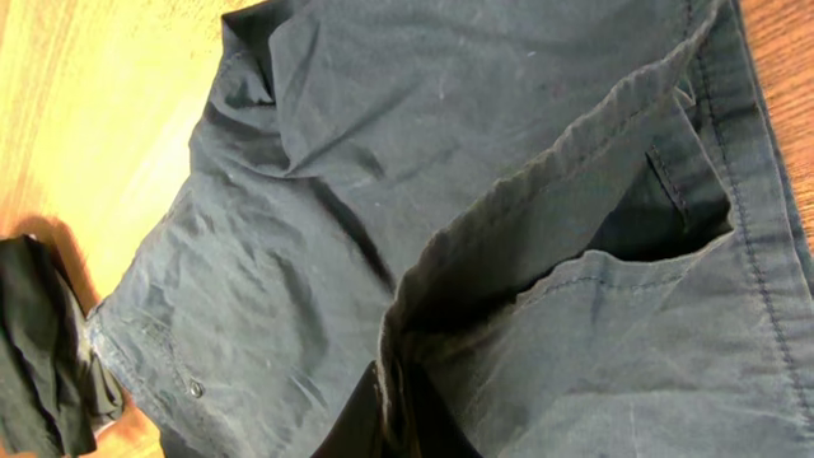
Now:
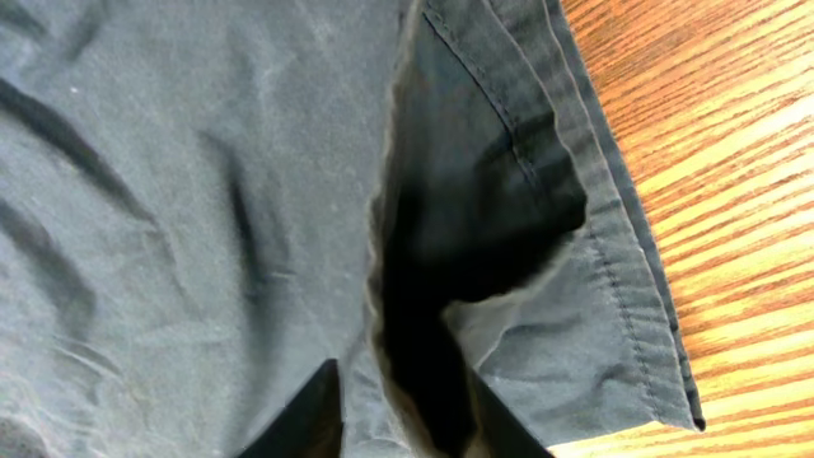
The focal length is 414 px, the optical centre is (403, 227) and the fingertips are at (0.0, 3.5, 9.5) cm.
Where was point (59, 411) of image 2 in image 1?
[273, 425]
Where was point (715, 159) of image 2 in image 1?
out of view
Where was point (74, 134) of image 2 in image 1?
[367, 235]
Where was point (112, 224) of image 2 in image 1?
[369, 299]
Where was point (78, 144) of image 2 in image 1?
[366, 242]
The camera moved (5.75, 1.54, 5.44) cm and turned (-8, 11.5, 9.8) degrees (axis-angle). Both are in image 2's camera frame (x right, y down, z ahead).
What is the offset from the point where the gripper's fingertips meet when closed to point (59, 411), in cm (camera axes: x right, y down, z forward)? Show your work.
Same point in image 1: (273, 425)
Lens distortion: small
Without the rotation = (273, 425) rotated by (8, -11.5, -9.8) degrees = (219, 396)
Disparity in x = 219 − 59 = 160 px
Pixels from centre = 219 − 403 = -184 px
Depth = (focal length × move right − pixels from centre × move ahead) ÷ disparity = (414 × 5.75 − (-184) × 5.44) ÷ 160 = (2380.5 − (-1000.96)) ÷ 160 = 3381.46 ÷ 160 = 21.1 cm
Right of the camera ≈ -17.8 cm
Down from the camera ≈ 9.5 cm
From the fingertips = (right, down, depth) − fingertips = (-17.8, 9.5, 21.1) − (0.0, 3.5, 9.5) = (-17.8, 6.0, 11.6) cm
Between the fingers? no
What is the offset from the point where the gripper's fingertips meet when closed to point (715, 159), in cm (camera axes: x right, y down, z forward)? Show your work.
Same point in image 1: out of view, so can't triangulate
Depth ≈ 10.0 cm
Right of the camera = (x − centre x) × depth ÷ focal length = (715 − 403) × 10.0 ÷ 414 = 7.5 cm
Down from the camera = (y − centre y) × depth ÷ focal length = (159 − 227) × 10.0 ÷ 414 = -1.6 cm
From the fingertips = (right, down, depth) − fingertips = (7.5, -1.6, 10.0) − (0.0, 3.5, 9.5) = (7.5, -5.1, 0.5) cm
Between the fingers? no
